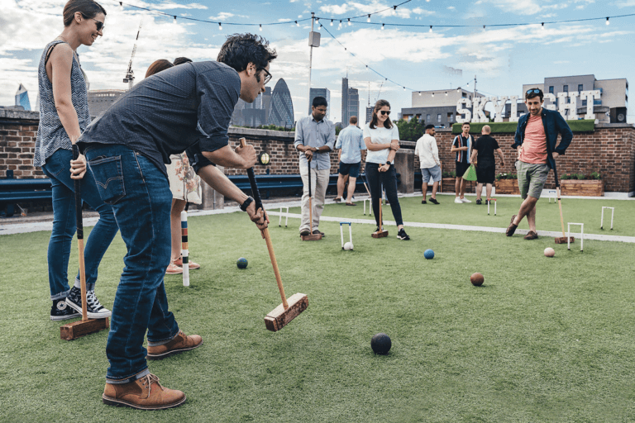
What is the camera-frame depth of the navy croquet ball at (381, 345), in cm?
252.7
